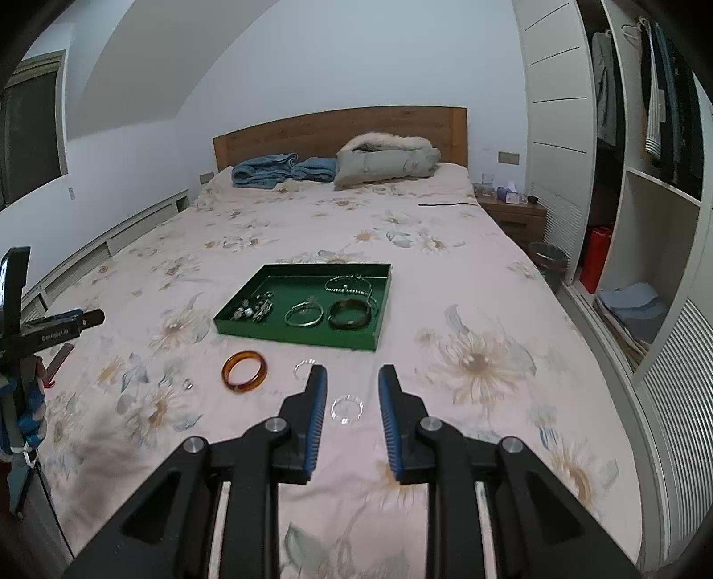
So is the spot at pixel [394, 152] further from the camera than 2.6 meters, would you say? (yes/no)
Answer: No.
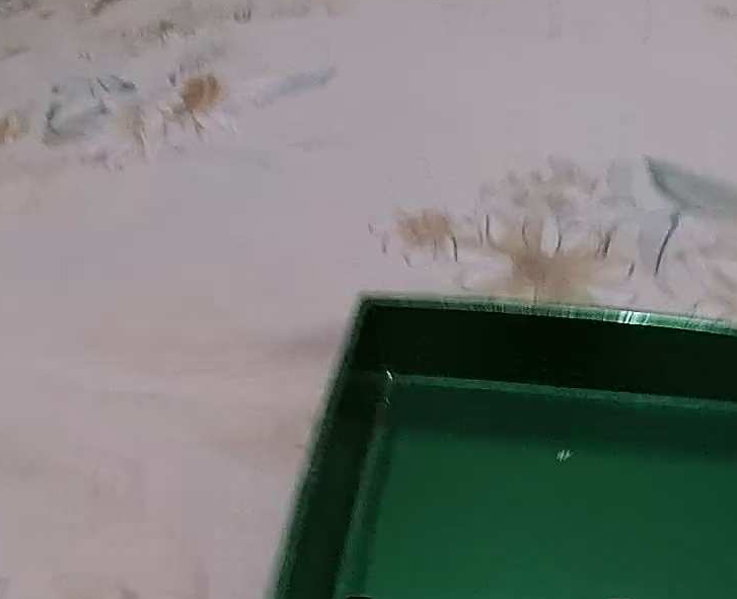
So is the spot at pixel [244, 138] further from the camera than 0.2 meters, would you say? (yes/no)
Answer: Yes.
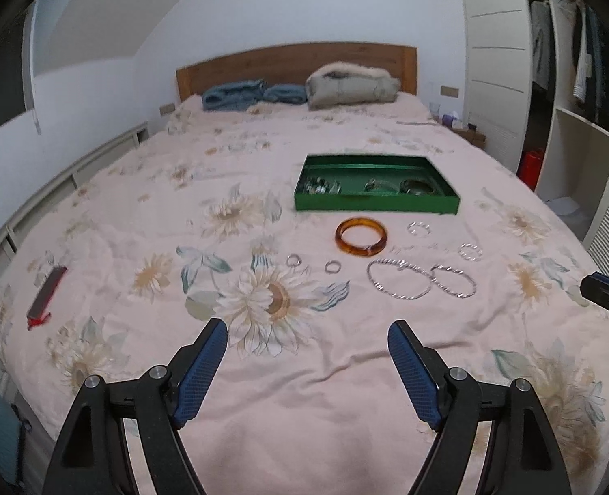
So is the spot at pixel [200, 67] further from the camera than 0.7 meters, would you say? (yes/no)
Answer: Yes.
